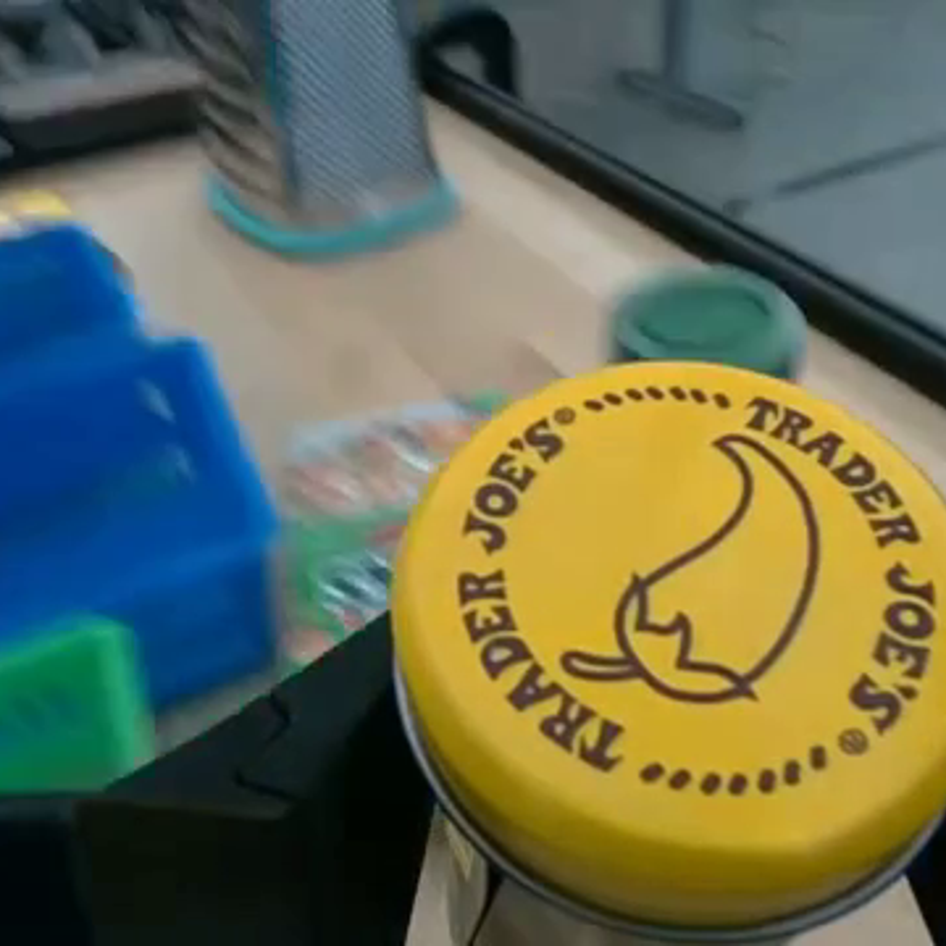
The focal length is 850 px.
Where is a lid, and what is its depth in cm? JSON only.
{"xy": [692, 613], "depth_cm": 6.3}
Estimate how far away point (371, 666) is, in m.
0.080
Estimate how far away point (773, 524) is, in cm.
6.8
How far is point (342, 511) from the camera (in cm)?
24.1
